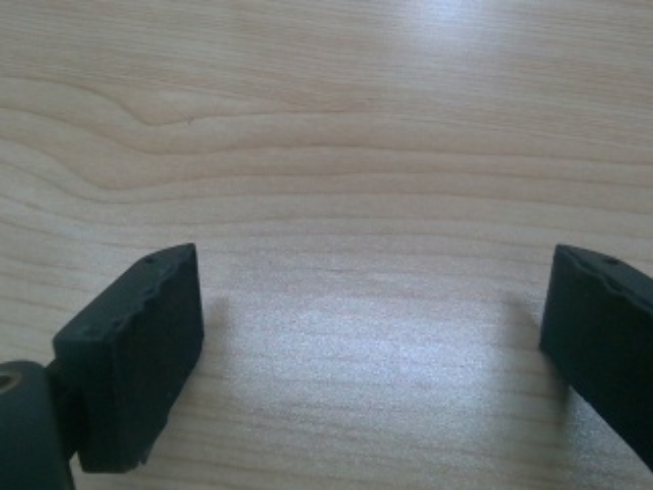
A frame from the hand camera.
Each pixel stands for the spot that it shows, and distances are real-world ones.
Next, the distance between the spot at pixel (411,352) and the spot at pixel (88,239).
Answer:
Close to 0.089 meters.
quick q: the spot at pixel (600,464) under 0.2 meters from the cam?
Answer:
yes
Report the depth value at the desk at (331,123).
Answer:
0.139 meters from the camera.
